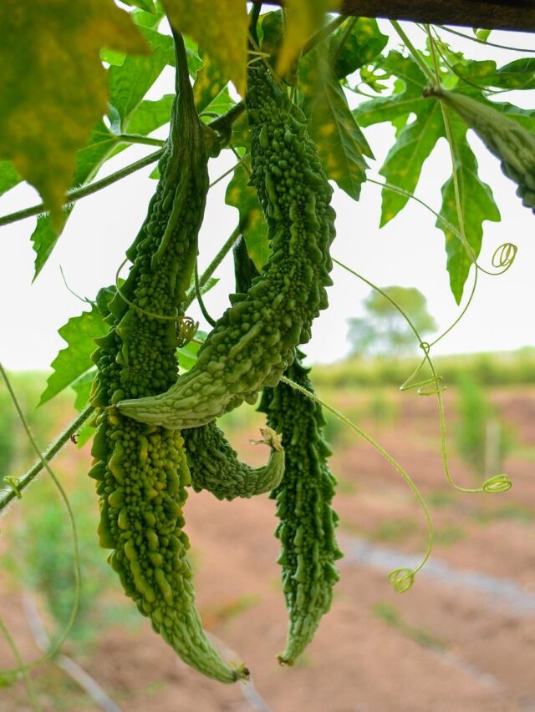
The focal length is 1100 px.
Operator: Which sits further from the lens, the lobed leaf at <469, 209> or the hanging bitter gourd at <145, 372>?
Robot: The lobed leaf
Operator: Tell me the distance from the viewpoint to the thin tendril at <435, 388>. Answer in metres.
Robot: 0.490 metres
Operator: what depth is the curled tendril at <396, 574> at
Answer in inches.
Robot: 19.9 inches
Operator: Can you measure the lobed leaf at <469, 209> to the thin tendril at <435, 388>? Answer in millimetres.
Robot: 112 millimetres
